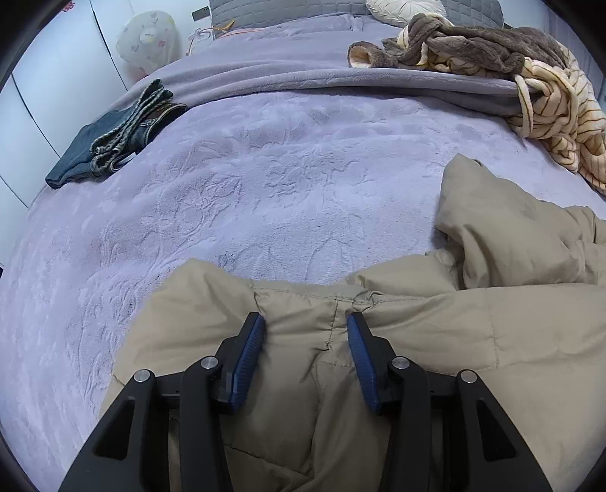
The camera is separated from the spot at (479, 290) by 9.2 cm.
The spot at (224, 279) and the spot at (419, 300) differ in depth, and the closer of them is the spot at (419, 300).
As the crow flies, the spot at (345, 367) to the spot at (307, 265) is 7.1 cm.
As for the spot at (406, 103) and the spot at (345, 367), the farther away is the spot at (406, 103).
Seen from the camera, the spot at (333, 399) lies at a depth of 7.8 cm.
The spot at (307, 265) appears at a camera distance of 14.5 cm.
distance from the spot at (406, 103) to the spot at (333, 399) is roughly 33.9 cm
